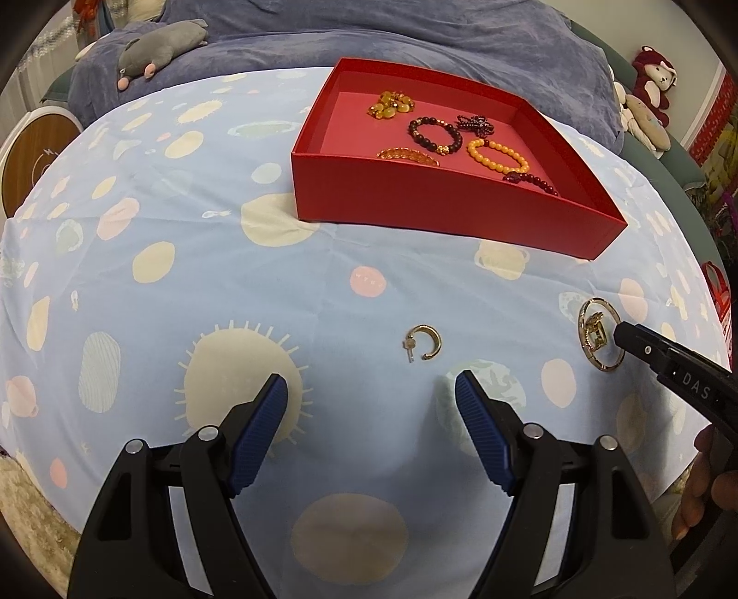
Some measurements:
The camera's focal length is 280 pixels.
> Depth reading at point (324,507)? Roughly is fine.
4 in
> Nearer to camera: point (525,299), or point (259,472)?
point (259,472)
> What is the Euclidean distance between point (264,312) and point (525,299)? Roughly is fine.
6 in
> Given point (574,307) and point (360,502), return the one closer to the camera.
point (360,502)
